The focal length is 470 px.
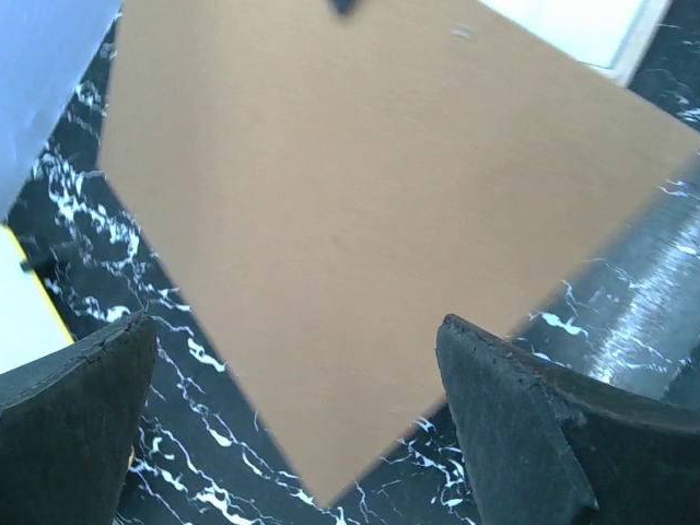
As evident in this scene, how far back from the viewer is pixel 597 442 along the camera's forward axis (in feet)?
0.239

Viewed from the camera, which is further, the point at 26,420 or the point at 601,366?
the point at 601,366

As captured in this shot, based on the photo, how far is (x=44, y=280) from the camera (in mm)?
545

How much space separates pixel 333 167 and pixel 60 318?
0.416 meters

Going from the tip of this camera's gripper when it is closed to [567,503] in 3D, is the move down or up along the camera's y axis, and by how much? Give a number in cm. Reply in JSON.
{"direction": "down", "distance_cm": 2.0}

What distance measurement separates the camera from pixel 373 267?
26.1 centimetres

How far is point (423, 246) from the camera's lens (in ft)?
0.781

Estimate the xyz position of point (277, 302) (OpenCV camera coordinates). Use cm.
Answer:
(-5.0, 2.7, 31.7)

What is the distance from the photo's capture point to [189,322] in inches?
19.15

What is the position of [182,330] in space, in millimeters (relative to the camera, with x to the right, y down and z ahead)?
(-179, 73, 487)

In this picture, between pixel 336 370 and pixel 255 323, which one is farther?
pixel 255 323

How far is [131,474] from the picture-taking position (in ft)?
1.567

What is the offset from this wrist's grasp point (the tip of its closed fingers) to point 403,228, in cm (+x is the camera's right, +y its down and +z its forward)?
(4.4, -3.7, 9.6)

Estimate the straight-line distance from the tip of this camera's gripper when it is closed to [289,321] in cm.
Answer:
16.6

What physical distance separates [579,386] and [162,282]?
0.479 meters

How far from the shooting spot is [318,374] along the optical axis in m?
0.301

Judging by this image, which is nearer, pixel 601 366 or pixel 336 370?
pixel 336 370

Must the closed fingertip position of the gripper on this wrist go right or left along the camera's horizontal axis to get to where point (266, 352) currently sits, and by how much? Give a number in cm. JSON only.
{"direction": "left", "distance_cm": 4.2}

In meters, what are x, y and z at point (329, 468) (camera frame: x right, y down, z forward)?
(-0.014, 0.134, 0.306)

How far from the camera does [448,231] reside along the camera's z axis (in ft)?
0.746

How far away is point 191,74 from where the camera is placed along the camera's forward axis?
34.4cm

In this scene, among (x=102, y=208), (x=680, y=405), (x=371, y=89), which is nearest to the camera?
(x=371, y=89)

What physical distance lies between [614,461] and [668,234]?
0.385 metres

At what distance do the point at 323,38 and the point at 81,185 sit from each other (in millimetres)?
435

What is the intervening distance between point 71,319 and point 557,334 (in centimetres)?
51.2

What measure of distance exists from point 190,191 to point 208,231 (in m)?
0.038

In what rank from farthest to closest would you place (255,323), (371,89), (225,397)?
(225,397), (255,323), (371,89)
